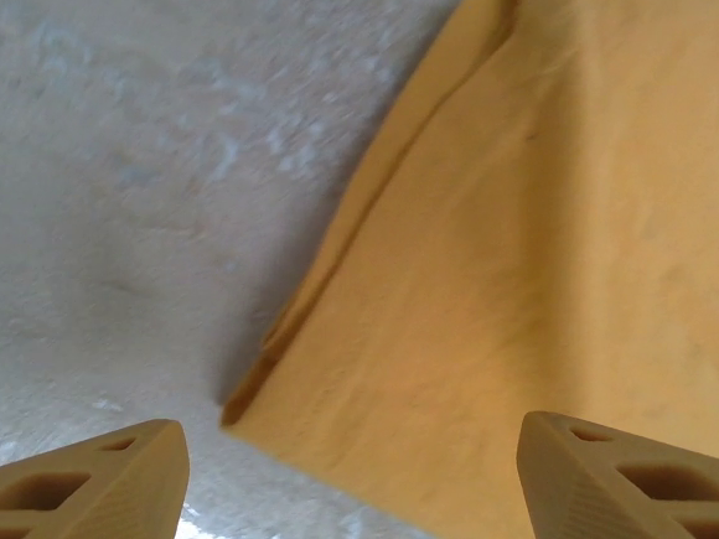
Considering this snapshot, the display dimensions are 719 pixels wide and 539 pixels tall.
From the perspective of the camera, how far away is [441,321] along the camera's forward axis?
15.0 cm

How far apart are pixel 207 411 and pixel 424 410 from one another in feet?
0.22

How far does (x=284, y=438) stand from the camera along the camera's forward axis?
13.3 cm

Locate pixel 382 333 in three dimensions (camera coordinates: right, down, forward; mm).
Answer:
(7, 19, 141)

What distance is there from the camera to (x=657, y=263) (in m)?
0.19

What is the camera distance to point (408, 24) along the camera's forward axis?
0.13 meters

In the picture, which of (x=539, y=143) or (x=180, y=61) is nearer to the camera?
(x=180, y=61)

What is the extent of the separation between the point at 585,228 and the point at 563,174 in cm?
2.2

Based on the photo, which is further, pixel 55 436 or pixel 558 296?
pixel 558 296

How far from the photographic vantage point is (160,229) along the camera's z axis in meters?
0.11

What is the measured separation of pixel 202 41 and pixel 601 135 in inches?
5.28

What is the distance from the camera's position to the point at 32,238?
10.1 cm

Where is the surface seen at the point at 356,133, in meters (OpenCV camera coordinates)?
(-0.001, -0.037, 0.130)

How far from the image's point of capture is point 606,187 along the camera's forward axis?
0.17 m

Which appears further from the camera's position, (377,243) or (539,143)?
(539,143)

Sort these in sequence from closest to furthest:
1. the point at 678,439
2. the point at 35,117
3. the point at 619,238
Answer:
the point at 35,117, the point at 619,238, the point at 678,439

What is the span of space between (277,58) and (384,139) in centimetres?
3.5

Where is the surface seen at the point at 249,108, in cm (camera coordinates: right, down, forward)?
(-2.7, -4.0, 11.7)

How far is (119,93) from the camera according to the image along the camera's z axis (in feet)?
0.34

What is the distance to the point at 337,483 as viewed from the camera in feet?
0.47

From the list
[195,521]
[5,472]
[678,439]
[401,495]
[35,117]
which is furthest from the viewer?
[678,439]

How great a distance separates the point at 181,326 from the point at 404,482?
86 millimetres
